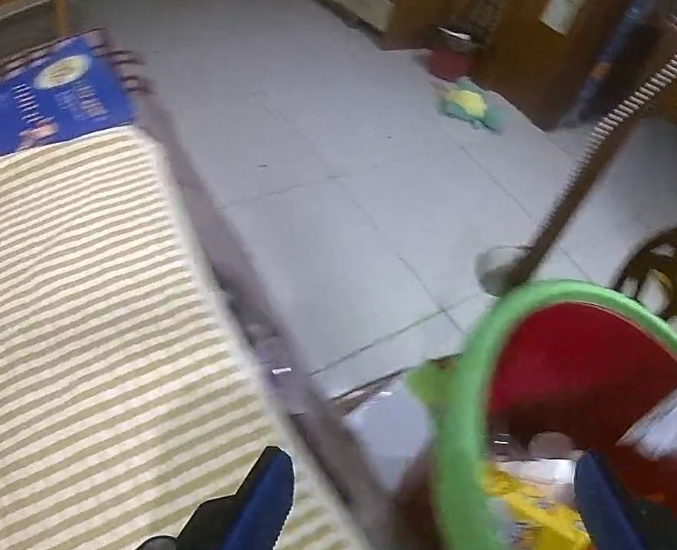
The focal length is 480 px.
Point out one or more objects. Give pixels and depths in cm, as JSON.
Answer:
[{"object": "striped tablecloth", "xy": [44, 317], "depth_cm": 26.0}]

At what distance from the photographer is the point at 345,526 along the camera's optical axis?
8.22 inches

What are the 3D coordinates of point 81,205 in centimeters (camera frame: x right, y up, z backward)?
(-19.3, 5.5, -31.7)

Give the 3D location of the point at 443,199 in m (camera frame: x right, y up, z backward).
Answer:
(0.345, 0.258, -1.574)

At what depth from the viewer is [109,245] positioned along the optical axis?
300 mm

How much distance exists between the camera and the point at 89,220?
31.1 cm

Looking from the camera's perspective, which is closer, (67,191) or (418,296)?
(67,191)

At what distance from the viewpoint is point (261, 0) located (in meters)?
2.537

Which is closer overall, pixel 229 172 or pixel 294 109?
pixel 229 172

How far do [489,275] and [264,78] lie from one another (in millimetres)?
1608

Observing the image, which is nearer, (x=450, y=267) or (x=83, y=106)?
(x=83, y=106)

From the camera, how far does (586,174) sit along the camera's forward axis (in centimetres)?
48.4

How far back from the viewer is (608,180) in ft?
6.282

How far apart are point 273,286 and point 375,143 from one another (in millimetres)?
761

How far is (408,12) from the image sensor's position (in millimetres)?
2177

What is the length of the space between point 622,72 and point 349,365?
2.122 metres

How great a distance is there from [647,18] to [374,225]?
1.763m

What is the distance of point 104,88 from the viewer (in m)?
0.407
